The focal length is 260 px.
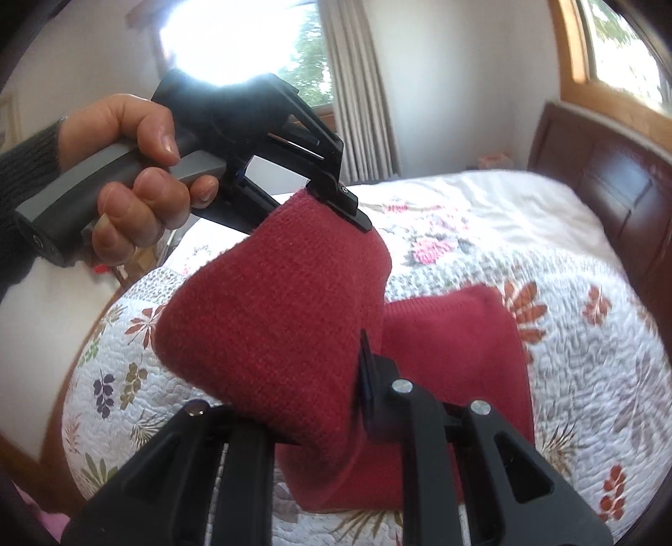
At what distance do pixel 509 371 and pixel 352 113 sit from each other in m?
1.61

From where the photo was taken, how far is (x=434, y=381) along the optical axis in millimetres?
229

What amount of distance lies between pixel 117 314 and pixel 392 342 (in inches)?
22.41

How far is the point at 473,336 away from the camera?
0.873ft

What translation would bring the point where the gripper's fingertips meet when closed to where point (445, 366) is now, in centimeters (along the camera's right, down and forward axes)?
(11.2, 5.9, 11.1)

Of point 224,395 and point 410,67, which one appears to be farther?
point 410,67

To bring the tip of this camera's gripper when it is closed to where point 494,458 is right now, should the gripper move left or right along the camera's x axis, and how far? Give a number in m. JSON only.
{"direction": "right", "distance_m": 0.040}

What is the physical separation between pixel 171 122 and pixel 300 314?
0.13 metres

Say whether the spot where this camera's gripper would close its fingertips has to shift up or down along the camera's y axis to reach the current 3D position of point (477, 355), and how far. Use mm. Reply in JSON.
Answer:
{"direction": "down", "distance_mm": 54}

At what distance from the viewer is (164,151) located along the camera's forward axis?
100 mm

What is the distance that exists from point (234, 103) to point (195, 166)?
0.04 m

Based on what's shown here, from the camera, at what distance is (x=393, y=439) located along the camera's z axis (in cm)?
7.0

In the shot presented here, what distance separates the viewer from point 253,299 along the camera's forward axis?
0.08 m

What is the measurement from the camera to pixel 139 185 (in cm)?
9.3

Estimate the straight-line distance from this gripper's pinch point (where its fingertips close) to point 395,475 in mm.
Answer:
154

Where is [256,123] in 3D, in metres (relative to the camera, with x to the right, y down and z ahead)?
(-0.048, -0.091, 0.130)

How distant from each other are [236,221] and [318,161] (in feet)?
0.27

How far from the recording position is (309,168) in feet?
0.51

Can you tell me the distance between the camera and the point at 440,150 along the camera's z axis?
1.55m

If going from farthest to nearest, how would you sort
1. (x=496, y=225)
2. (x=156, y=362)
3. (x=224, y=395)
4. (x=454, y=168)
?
1. (x=454, y=168)
2. (x=496, y=225)
3. (x=156, y=362)
4. (x=224, y=395)

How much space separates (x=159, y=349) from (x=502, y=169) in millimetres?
1898

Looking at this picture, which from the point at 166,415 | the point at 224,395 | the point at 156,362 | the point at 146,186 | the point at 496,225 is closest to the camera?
the point at 224,395

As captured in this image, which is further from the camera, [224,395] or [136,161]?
[136,161]

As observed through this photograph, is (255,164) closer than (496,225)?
No

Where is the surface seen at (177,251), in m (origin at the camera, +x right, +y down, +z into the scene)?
(-0.798, -0.116, 1.097)

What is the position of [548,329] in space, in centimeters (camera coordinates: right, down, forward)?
(30.3, 7.8, 27.0)

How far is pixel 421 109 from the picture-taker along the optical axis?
137.4 centimetres
